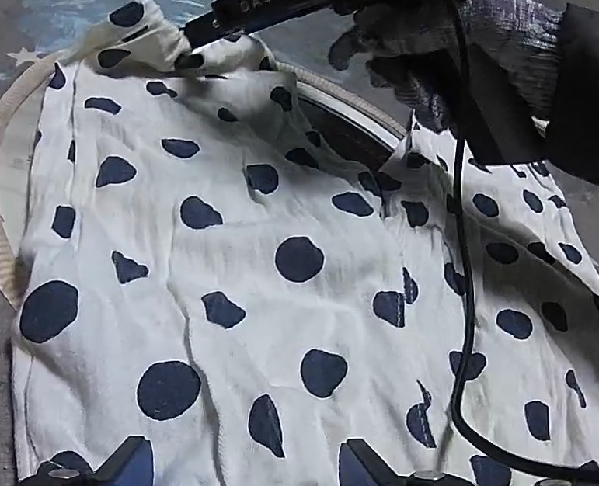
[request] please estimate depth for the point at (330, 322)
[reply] 23.5cm.
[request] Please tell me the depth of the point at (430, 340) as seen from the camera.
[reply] 25.6cm.
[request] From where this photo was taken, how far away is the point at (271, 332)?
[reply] 22.2cm.
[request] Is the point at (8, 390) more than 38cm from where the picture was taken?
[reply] No.
